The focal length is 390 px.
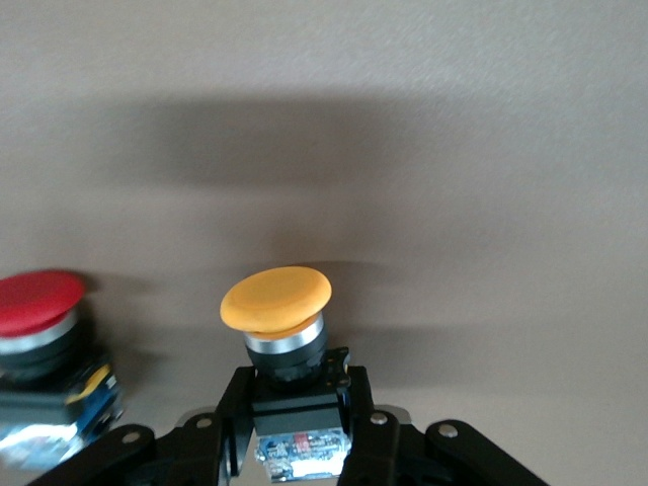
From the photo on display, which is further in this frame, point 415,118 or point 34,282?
point 34,282

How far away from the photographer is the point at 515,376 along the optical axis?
6.72 inches

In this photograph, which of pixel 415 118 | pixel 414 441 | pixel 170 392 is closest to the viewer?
pixel 414 441

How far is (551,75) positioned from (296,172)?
0.09m

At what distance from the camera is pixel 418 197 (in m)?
0.15

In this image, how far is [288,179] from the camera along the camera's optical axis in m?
0.15

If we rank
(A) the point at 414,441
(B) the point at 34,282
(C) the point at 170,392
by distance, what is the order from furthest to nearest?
1. (C) the point at 170,392
2. (B) the point at 34,282
3. (A) the point at 414,441

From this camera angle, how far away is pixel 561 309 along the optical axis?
0.16 meters

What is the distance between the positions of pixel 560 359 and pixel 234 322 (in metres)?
0.14

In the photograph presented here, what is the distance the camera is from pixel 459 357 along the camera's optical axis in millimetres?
169

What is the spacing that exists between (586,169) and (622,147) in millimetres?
13

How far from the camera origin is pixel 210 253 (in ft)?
0.52

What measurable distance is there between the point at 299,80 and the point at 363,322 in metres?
0.10

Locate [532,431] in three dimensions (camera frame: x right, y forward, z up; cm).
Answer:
(9.6, 18.0, -8.7)

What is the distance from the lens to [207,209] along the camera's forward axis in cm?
15.1

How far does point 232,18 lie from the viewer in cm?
12.8

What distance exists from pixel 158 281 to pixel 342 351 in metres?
0.08

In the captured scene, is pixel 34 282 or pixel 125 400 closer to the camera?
pixel 34 282

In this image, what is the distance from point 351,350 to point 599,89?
0.13 metres

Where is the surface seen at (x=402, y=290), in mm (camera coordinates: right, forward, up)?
(31, 159, -18)

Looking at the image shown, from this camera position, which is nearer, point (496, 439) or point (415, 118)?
point (415, 118)

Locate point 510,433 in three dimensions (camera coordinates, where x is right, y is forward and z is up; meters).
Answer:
(0.086, 0.181, -0.088)

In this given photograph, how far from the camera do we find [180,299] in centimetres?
16.5
